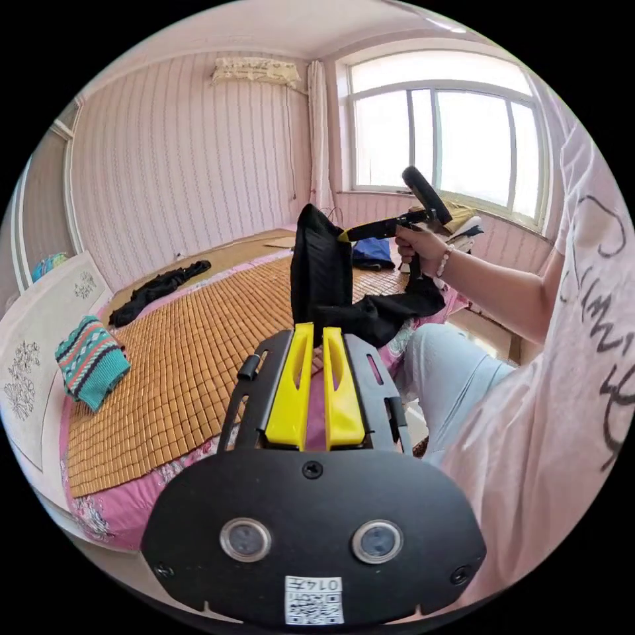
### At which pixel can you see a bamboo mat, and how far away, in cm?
<192, 350>, 44.9 centimeters

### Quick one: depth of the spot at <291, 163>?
143.9 centimeters

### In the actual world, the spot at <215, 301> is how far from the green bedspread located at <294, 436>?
I can't see the green bedspread here.

